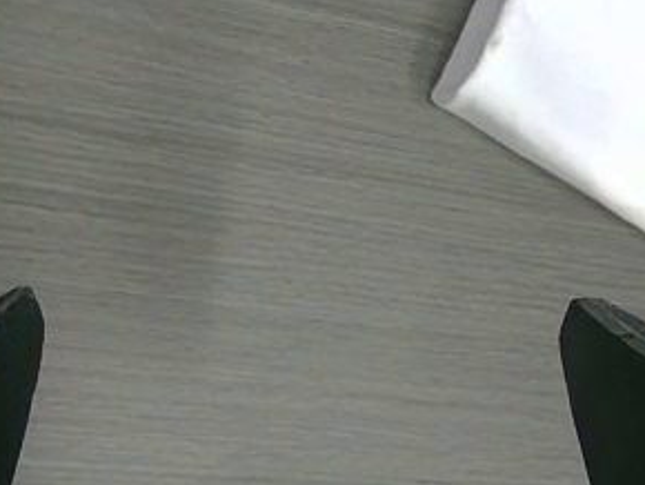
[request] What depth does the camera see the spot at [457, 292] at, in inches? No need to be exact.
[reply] 15 in
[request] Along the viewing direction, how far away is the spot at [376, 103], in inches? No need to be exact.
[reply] 14 in
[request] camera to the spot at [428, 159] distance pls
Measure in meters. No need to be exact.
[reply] 0.36 m
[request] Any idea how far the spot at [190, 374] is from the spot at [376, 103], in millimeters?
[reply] 131 mm
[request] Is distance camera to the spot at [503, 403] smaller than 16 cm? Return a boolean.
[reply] false
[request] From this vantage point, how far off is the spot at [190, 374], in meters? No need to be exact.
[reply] 0.34 m
